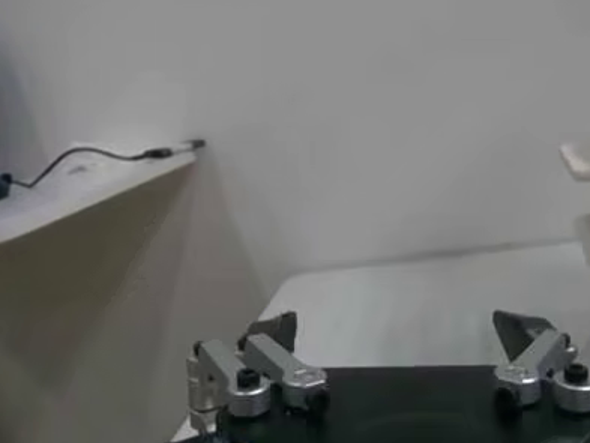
Of the spot at pixel <116, 241> and the spot at pixel <538, 296>, the shallower in depth is the spot at pixel <538, 296>.
Comparing how far the spot at pixel <65, 204> and the spot at pixel <470, 269> are from the camera, the nearer is the spot at pixel <65, 204>.
Ranking the spot at pixel <83, 374> and the spot at pixel <225, 66> by depth, the farther comes out as the spot at pixel <83, 374>.
In camera coordinates, the spot at pixel <41, 368> has a depth of 1011 mm.
